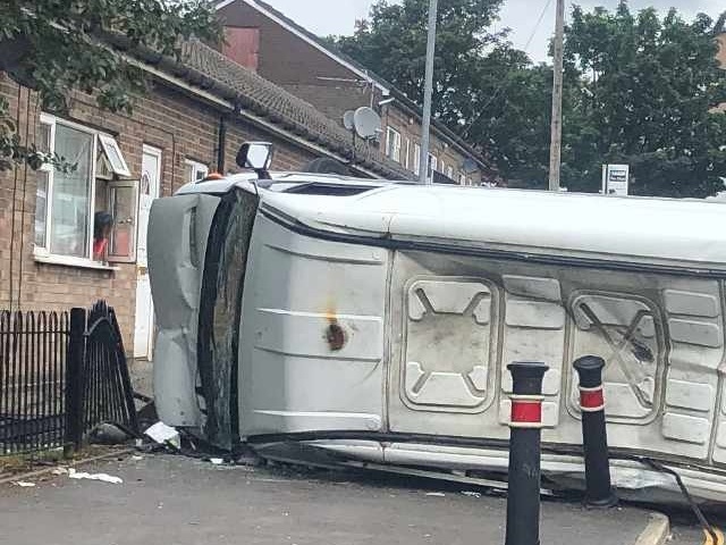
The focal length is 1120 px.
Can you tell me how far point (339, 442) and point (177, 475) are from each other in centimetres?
128

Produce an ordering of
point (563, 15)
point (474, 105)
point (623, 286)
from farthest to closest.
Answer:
point (474, 105), point (563, 15), point (623, 286)

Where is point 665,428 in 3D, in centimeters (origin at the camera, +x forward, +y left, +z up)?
(696, -187, -97)

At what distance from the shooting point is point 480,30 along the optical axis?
61906mm

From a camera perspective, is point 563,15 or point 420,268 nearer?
point 420,268

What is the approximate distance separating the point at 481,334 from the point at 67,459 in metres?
3.22

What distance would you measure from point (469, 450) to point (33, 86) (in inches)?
145

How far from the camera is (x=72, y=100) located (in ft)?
35.4

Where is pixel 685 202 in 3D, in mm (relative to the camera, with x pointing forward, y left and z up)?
(7453, -2139, 462)

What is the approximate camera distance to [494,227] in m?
6.98

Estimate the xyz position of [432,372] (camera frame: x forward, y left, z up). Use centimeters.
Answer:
(720, -45, -64)

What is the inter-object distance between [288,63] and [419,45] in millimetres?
22545

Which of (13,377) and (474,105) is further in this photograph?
(474,105)

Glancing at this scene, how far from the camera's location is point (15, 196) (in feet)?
37.3

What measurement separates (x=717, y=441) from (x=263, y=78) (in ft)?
94.0

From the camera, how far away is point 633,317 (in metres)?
7.01

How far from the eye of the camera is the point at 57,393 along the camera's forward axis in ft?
27.5

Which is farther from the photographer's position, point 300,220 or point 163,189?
point 163,189

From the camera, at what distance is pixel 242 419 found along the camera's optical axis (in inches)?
300

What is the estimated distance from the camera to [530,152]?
2167 inches

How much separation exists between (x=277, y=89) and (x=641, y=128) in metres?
14.2

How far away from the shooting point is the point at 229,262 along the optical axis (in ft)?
25.6

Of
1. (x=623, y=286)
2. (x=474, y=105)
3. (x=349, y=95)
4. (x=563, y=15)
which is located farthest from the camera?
(x=474, y=105)
